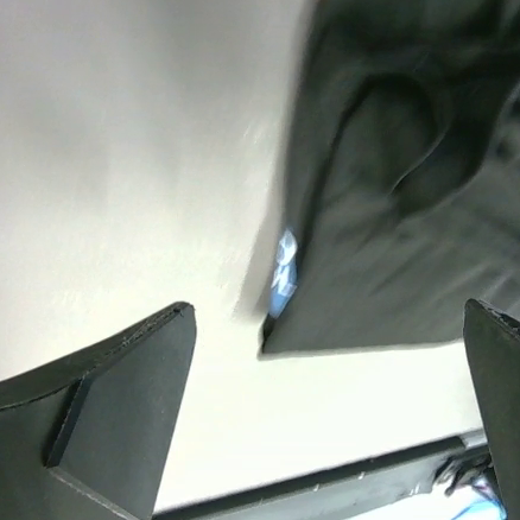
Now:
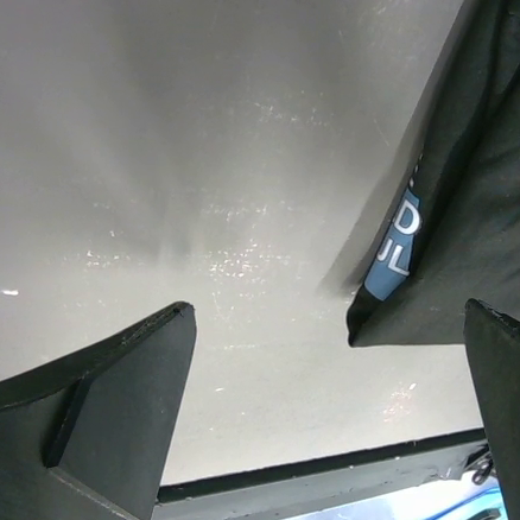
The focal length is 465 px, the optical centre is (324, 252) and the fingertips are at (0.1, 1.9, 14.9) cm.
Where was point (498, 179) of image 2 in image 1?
[338, 215]
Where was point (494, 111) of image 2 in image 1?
[326, 163]
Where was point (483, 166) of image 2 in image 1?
[326, 206]
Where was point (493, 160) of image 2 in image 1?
[332, 201]
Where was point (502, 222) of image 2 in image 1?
[353, 247]
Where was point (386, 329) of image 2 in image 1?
[285, 340]
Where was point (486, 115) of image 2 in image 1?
[321, 167]
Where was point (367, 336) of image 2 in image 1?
[272, 348]
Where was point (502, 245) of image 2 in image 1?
[359, 264]
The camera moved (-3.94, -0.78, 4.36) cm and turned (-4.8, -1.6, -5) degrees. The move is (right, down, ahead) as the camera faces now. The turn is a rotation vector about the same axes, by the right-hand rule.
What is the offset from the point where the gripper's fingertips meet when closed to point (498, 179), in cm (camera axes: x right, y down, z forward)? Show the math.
Same point in image 1: (338, 215)
Lens distortion: small
With the camera's turn undone = (338, 215) rotated by (4.8, 1.6, 5) degrees = (356, 177)
Shift in x = 356 − 498 = -142 px
Pixels from centre = 356 − 324 = 32 px
Depth = (focal length × move right − pixels from centre × move ahead) ÷ shift = (465 × (-3.94) − 32 × 4.36) ÷ (-142) = (-1832.1 − 139.52) ÷ (-142) = -1971.62 ÷ (-142) = 13.9 cm
Right of the camera = (x − centre x) × depth ÷ focal length = (498 − 324) × 13.9 ÷ 465 = 5.2 cm
Down from the camera = (y − centre y) × depth ÷ focal length = (179 − 252) × 13.9 ÷ 465 = -2.2 cm
Offset = (right, down, depth) − fingertips = (5.2, -2.2, 13.9) − (0.1, 1.9, 14.9) = (5.1, -4.1, -1.0) cm
Between the fingers? no
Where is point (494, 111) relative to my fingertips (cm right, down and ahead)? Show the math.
Same point in image 1: (326, 163)
Lens distortion: small
With the camera's turn undone = (326, 163) rotated by (4.8, 1.6, 5) degrees = (349, 123)
Shift in x = 349 − 494 = -145 px
Pixels from centre = 349 − 324 = 25 px
Depth = (focal length × move right − pixels from centre × move ahead) ÷ shift = (465 × (-3.94) − 25 × 4.36) ÷ (-145) = (-1832.1 − 109) ÷ (-145) = -1941.1 ÷ (-145) = 13.4 cm
Right of the camera = (x − centre x) × depth ÷ focal length = (494 − 324) × 13.4 ÷ 465 = 4.9 cm
Down from the camera = (y − centre y) × depth ÷ focal length = (111 − 252) × 13.4 ÷ 465 = -4.1 cm
Offset = (right, down, depth) − fingertips = (4.9, -4.1, 13.4) − (0.1, 1.9, 14.9) = (4.8, -6.0, -1.5) cm
Between the fingers? no
